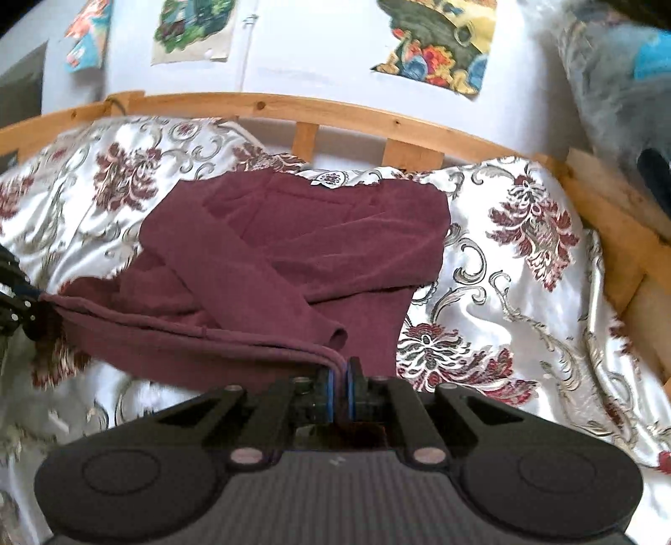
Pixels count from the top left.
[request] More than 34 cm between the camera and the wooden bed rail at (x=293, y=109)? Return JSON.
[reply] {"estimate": true}
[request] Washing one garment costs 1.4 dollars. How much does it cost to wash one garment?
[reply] 1.4 dollars
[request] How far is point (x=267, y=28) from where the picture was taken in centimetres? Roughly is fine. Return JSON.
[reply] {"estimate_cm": 51}
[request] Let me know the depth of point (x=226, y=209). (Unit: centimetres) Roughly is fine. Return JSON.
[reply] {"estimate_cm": 43}
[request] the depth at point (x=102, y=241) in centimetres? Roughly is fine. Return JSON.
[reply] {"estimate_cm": 35}
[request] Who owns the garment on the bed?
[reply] I can't tell from the photo who owns it.
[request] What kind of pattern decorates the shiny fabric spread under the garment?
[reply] Red flowers and curling scrolls
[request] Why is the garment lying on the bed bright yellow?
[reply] It isn't yellow; it's maroon.
